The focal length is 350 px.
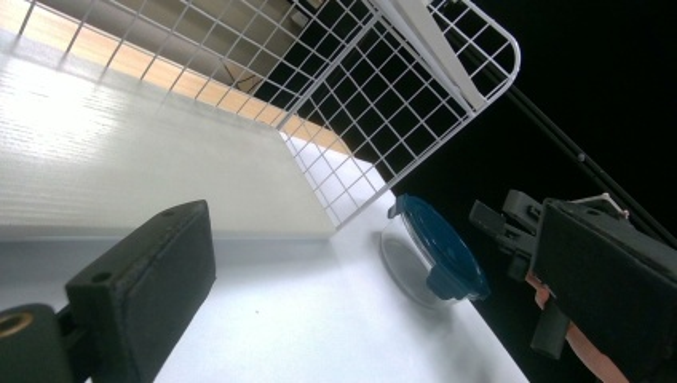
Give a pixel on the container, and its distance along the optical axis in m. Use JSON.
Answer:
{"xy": [435, 249], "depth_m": 0.394}

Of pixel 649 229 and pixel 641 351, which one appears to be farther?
pixel 649 229

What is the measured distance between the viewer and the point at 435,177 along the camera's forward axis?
52.20 inches

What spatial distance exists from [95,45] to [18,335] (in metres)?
0.294

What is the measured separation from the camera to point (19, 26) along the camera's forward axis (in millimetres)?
226

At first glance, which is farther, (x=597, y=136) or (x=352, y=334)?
(x=597, y=136)

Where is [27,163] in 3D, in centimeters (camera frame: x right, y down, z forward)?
(-15.6, -1.4, 17.3)

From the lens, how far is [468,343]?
0.457 m

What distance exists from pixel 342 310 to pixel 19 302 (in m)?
0.219

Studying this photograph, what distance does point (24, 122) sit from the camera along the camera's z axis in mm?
185

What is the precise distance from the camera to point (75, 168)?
0.623ft

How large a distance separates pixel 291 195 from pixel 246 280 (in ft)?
0.366

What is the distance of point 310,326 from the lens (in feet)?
0.865

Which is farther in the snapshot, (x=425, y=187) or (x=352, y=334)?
(x=425, y=187)

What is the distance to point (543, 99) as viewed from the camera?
112.9cm

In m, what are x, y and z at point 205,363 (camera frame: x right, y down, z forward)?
(-0.072, 0.093, 0.186)

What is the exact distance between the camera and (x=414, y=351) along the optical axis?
349 millimetres

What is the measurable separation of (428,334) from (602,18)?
117.5cm
